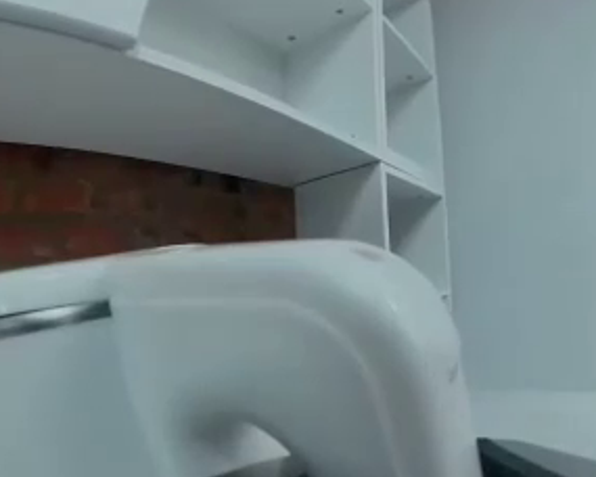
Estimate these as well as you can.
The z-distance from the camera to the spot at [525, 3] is 86.4 cm.
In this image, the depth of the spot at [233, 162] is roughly 57.3 cm.
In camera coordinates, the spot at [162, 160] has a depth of 54.1 cm.
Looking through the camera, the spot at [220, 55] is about 63.7 cm away.
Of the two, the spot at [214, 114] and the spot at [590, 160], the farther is the spot at [590, 160].
